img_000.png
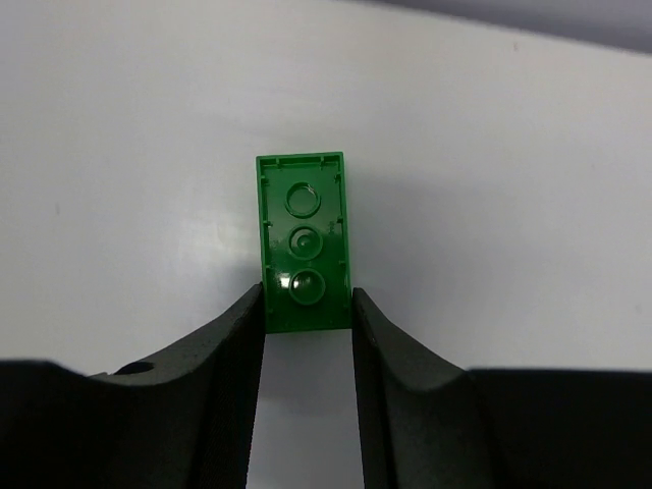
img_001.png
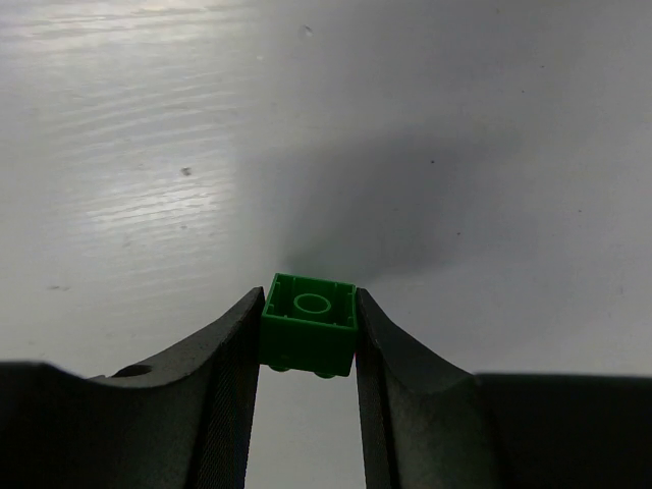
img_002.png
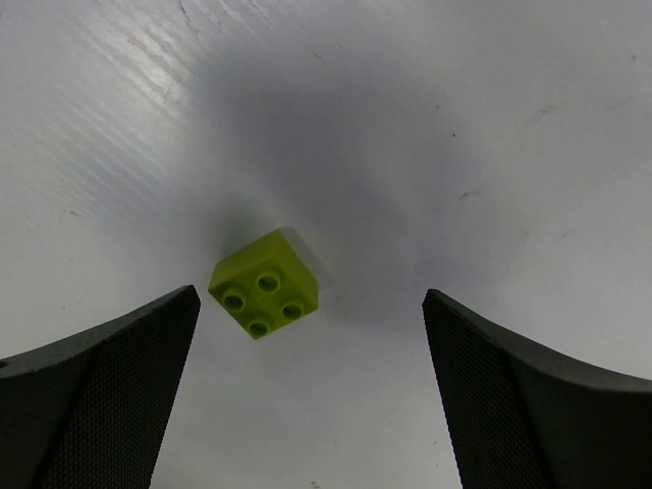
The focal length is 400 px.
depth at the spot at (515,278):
17.8 cm
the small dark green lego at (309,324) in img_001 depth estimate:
11.6 cm
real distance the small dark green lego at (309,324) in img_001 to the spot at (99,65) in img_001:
10.5 cm
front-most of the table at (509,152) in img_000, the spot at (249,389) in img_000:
The spot at (249,389) in img_000
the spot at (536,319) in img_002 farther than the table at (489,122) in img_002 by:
4.9 cm
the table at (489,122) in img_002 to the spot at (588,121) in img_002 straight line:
3.7 cm
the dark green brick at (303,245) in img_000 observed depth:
13.3 cm
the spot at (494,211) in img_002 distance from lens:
16.0 cm
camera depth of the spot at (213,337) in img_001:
9.6 cm
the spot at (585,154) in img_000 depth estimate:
15.7 cm
